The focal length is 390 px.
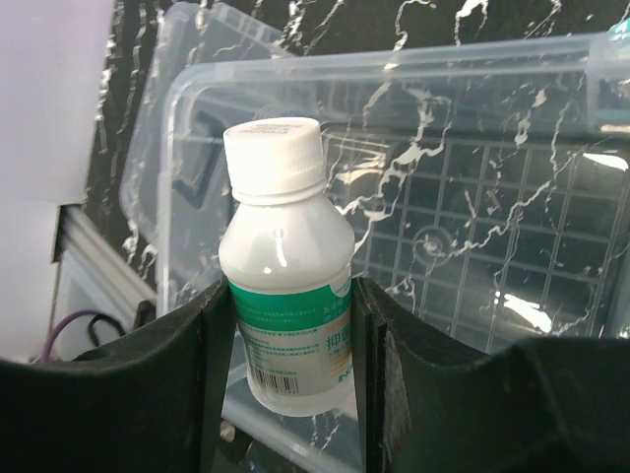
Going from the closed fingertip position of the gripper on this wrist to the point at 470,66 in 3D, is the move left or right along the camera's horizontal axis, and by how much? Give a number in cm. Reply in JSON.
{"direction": "right", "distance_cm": 5.2}

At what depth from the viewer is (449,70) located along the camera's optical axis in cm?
11.3

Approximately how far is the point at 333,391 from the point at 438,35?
0.690ft

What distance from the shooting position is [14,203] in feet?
1.584

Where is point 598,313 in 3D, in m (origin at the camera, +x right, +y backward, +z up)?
(0.147, -0.198, -0.038)

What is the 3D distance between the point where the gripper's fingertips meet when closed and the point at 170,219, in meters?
0.089

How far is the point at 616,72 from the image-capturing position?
0.304ft

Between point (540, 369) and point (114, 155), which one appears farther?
point (114, 155)

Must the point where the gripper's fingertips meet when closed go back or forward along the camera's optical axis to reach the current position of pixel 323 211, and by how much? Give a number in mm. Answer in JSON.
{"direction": "back", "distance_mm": 33}

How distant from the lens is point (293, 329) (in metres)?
0.119

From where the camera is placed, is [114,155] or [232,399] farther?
[114,155]

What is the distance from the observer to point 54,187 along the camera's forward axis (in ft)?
1.670

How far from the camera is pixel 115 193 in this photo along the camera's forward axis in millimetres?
455

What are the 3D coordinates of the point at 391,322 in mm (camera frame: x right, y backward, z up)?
(18, -94, -20)

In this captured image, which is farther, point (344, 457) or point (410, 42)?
point (344, 457)

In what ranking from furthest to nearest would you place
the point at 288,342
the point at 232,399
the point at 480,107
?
the point at 232,399 > the point at 480,107 > the point at 288,342

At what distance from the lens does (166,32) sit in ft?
1.218

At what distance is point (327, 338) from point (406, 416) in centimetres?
5.8

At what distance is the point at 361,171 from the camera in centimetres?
26.8

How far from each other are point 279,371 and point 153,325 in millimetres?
49

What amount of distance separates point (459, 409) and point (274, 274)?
69mm

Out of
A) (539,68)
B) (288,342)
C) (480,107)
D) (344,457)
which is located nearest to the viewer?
(539,68)

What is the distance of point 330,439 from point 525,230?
218mm

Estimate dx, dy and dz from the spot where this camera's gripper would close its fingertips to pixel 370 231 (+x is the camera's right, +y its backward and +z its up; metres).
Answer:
(0.046, -0.120, 0.023)

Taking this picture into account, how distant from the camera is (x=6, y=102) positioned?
423 millimetres

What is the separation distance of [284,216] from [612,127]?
17.9cm

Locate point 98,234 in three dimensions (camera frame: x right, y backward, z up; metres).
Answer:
(-0.279, -0.495, 0.008)
